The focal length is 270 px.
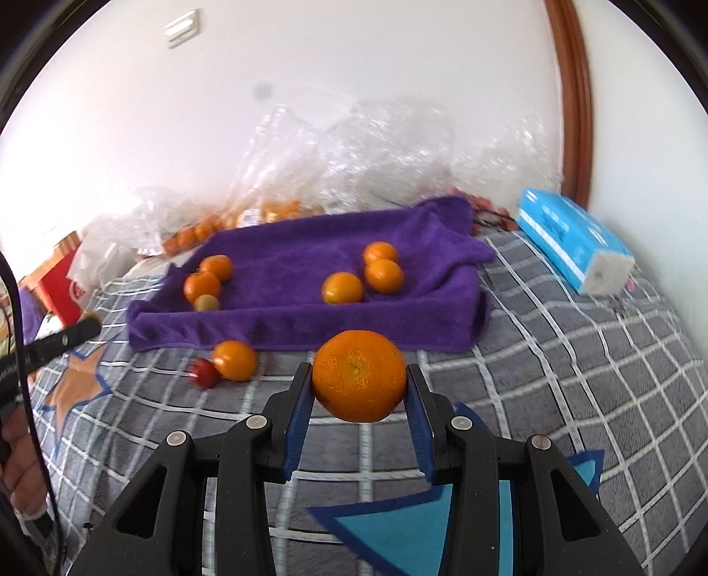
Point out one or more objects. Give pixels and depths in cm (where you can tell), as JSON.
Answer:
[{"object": "small red fruit", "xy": [205, 374], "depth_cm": 18.2}, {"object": "purple towel", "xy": [309, 270], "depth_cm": 30.3}, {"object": "small green-brown fruit", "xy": [206, 304]}, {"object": "blue tissue pack", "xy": [575, 239], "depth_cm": 20.5}]

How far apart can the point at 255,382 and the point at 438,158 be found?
1.083ft

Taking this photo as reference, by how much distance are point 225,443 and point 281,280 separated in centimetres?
24.7

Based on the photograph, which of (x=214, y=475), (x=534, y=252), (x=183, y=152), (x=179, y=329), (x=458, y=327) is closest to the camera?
(x=214, y=475)

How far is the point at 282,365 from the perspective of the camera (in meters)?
0.204

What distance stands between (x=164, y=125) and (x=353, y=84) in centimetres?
43.0

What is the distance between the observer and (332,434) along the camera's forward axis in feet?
0.500

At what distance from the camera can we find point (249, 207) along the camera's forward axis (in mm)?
438

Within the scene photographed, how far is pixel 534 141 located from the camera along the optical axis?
0.321 meters

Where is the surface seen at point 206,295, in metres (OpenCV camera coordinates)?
(-0.157, -0.007, 0.249)

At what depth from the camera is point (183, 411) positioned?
0.549 ft

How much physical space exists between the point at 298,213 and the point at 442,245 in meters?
0.231

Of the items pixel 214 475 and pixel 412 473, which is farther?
pixel 412 473

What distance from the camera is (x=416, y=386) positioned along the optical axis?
3.75 inches

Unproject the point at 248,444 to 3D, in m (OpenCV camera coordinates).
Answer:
(-0.031, 0.039, 0.064)

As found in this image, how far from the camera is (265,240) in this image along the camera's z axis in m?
0.367

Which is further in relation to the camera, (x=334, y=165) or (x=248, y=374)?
(x=334, y=165)

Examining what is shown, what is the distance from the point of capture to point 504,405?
0.476 feet
